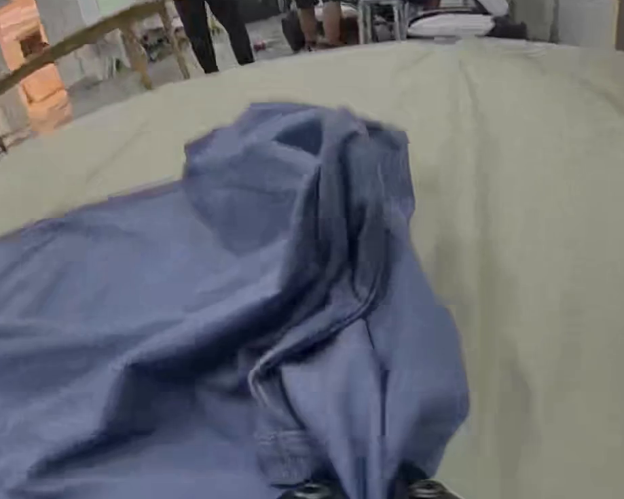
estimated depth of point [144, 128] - 586 millimeters.
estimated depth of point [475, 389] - 146 millimeters.
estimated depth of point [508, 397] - 139 millimeters.
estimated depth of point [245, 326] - 157 millimeters.
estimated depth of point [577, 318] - 159 millimeters.
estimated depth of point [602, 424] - 116 millimeters.
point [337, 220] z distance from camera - 162 millimeters.
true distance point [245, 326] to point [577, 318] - 160 millimeters.
